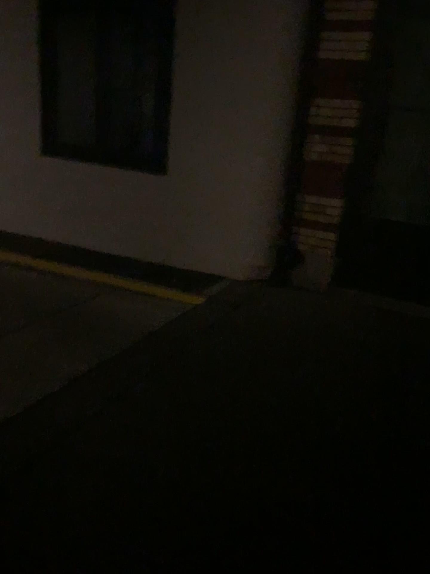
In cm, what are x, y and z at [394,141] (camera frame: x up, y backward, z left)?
(114, -394, -148)

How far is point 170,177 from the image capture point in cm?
447

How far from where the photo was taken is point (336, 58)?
372cm

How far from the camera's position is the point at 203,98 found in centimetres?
413

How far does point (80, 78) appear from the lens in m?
4.62

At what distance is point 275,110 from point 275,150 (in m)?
0.32

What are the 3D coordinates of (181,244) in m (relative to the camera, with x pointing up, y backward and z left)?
(0.35, -4.61, 0.31)

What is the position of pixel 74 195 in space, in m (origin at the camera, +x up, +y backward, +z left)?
(0.88, -4.93, 1.44)

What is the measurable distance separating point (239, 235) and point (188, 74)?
146 centimetres

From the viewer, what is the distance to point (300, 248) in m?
4.24

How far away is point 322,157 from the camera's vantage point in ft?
13.0

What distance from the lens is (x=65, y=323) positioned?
327cm

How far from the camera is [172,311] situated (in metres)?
3.57

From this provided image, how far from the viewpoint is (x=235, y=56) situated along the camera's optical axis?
3.91m

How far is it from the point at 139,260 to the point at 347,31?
8.83 ft

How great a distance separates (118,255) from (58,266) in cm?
64
